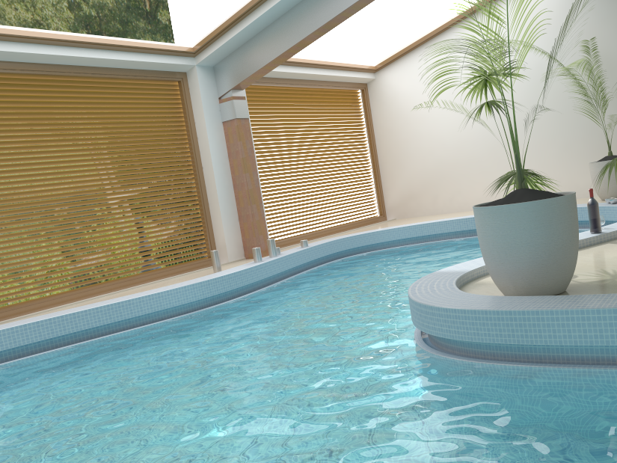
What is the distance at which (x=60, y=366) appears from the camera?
18.9 ft

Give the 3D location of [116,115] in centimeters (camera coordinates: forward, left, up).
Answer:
(946, 274, 165)

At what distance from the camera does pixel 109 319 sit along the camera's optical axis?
22.8 feet

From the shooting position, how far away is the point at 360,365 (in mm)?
4352

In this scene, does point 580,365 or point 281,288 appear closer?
point 580,365

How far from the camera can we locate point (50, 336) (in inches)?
259

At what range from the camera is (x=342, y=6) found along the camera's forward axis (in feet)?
29.2

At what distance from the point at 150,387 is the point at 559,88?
1014 centimetres

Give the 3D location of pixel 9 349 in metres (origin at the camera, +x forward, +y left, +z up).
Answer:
(6.42, 2.93, -1.16)

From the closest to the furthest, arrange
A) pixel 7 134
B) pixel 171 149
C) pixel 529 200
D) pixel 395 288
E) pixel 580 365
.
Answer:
1. pixel 580 365
2. pixel 529 200
3. pixel 395 288
4. pixel 7 134
5. pixel 171 149

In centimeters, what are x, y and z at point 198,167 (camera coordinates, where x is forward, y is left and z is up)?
(1025, 170, 98)

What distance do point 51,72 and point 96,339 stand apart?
3635mm

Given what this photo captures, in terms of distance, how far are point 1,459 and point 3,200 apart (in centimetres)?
506

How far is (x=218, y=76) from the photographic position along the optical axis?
34.0 ft

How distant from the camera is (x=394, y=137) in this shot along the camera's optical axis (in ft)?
46.9

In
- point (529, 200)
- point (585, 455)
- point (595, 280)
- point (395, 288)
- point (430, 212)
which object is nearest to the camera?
point (585, 455)

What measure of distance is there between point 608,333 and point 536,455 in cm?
115

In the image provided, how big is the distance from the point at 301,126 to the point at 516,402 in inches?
395

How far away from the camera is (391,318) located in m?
5.67

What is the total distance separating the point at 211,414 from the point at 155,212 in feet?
20.9

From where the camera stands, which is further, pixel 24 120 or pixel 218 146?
pixel 218 146

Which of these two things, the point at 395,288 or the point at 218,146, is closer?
the point at 395,288

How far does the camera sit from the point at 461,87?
522 inches
